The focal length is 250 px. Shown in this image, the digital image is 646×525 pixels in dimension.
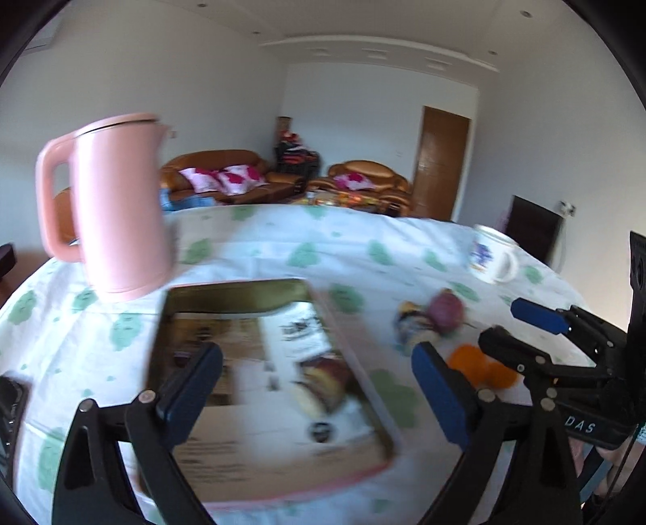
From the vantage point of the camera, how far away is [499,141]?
2169mm

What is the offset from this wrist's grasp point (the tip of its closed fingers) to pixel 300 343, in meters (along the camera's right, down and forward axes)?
(-0.015, 0.030, 0.102)

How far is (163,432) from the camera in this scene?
0.055 m

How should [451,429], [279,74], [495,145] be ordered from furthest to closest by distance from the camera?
1. [279,74]
2. [495,145]
3. [451,429]

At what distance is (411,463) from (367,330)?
15.5cm

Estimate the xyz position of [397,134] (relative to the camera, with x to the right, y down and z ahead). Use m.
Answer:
(1.388, -2.431, 3.560)

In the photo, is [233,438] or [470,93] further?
[470,93]

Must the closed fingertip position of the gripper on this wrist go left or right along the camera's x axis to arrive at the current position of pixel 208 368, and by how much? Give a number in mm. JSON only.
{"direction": "left", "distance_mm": 44}

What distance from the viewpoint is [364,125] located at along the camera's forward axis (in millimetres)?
3661

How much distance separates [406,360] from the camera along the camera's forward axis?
0.227m

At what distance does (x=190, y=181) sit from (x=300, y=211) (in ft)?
7.221

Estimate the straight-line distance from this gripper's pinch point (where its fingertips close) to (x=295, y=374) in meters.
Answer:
0.088

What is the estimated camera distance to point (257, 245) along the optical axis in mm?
397

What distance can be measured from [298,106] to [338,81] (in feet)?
2.934

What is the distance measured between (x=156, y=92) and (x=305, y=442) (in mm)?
3024

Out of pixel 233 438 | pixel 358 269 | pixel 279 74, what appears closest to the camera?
pixel 233 438

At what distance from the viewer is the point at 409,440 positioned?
150 mm

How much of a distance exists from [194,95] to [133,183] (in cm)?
309.0

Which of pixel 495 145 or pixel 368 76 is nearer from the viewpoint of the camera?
pixel 495 145

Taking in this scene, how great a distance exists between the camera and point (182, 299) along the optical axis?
227 mm

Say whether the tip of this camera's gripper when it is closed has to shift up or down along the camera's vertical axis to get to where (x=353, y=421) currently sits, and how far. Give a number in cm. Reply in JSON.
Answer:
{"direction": "down", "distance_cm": 7.6}

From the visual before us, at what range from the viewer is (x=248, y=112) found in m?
3.157

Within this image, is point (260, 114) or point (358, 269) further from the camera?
point (260, 114)

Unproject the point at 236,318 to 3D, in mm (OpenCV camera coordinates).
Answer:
(-85, 45, 252)

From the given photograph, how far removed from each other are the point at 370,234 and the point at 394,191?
340.3cm

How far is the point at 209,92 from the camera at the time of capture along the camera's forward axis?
90.71 inches

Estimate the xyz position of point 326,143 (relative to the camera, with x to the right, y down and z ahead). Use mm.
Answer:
(187, -2389, 3989)
